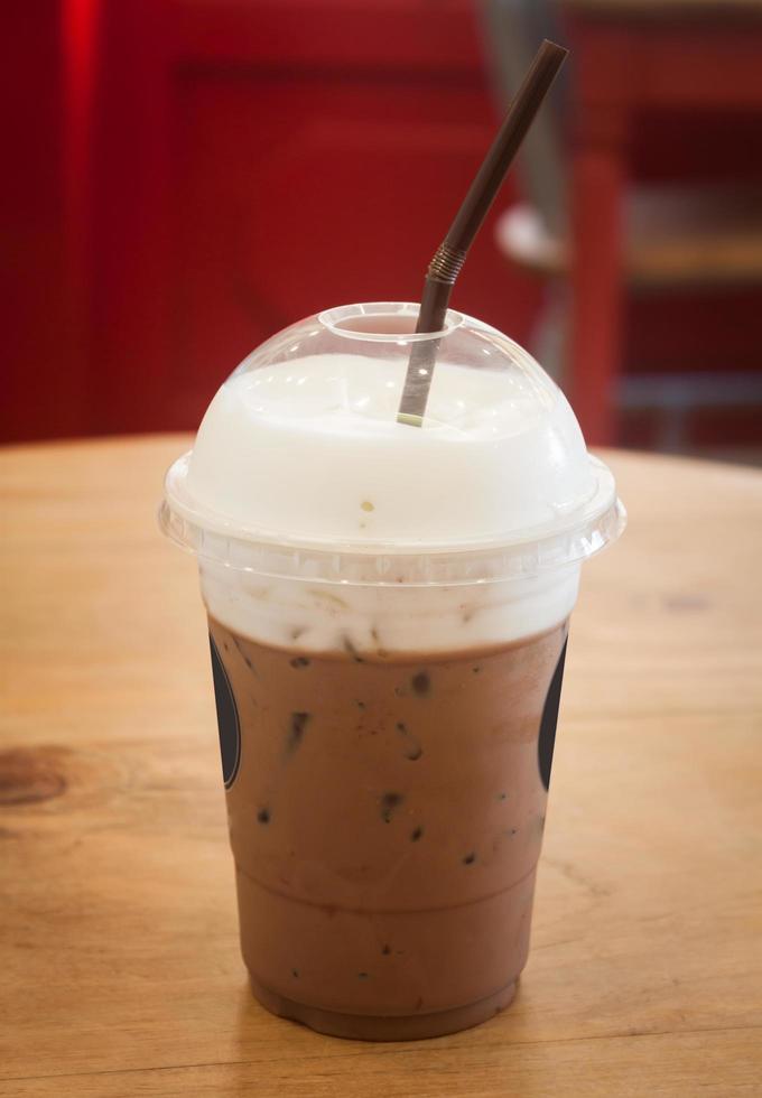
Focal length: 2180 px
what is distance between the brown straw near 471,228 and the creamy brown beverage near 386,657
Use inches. A string stretched from the brown straw near 471,228 to the creamy brown beverage near 386,657 would measure 3.9 inches.
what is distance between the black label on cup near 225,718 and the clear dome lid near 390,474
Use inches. A string stretched from the black label on cup near 225,718 to the clear dome lid near 390,474 would measure 3.2 inches.
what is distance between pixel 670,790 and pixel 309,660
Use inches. A string stretched from pixel 670,790 to pixel 309,660 would measure 6.8 inches.
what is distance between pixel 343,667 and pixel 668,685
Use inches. A string stretched from pixel 343,667 to pixel 668,685 would measure 9.0 inches.
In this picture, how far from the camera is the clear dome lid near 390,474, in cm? From where the picture was taken, the clear dome lid near 390,474 is about 46.2 centimetres away.
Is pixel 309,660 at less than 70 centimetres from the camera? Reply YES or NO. YES
